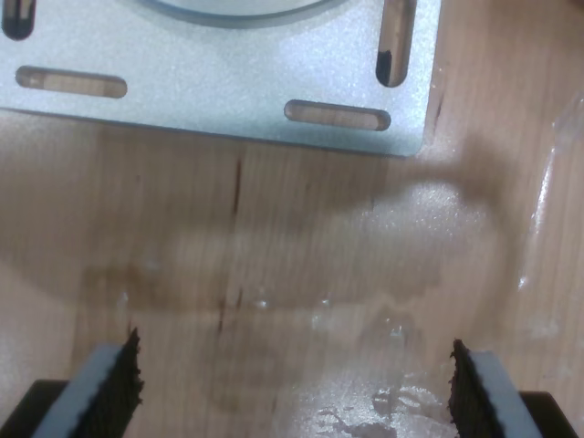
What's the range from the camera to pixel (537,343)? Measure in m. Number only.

0.177

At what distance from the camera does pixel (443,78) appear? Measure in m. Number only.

0.166

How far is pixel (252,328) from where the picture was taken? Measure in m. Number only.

0.173

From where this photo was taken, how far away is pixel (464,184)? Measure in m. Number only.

0.170

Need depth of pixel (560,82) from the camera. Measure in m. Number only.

0.168

